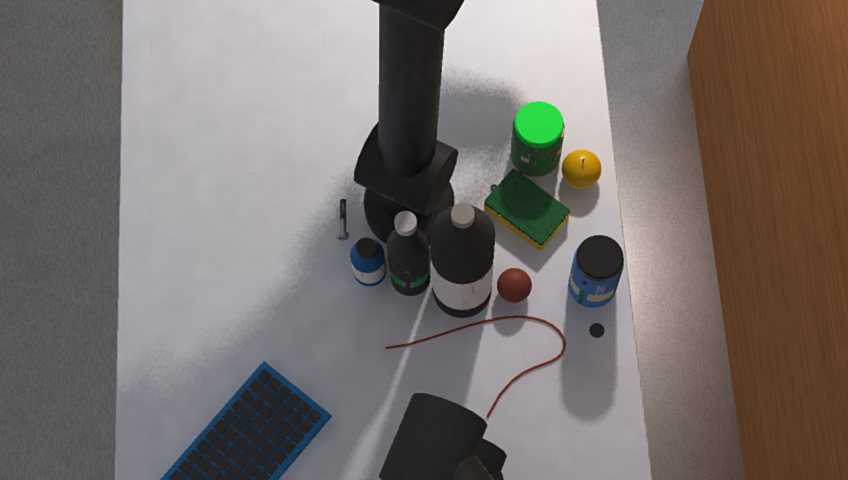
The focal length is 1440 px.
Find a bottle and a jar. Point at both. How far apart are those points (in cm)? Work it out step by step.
Bottle: pixel (408, 256), depth ≈ 200.9 cm
Jar: pixel (537, 138), depth ≈ 210.9 cm
Offset across the image ≈ 25.4 cm
Depth offset = 210.9 - 200.9 = 10.0 cm
Straight-line distance = √(offset across the image² + depth offset²) = √(25.4² + 10.0²) = 27.3 cm
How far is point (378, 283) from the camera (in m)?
2.16
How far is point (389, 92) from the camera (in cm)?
182.1
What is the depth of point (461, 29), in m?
2.31
